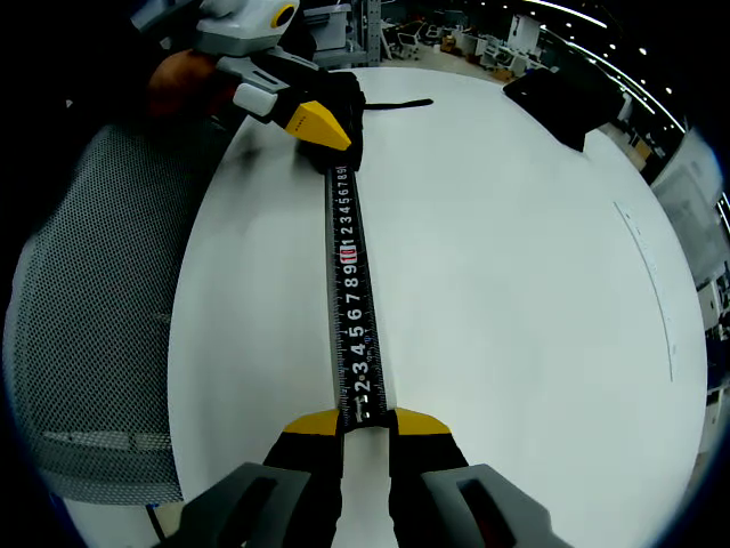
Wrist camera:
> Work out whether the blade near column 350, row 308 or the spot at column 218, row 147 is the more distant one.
the spot at column 218, row 147
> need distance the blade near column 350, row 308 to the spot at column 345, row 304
4 millimeters
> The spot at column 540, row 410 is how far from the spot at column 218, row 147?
446 millimeters
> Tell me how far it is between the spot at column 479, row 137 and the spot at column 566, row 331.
226 millimeters
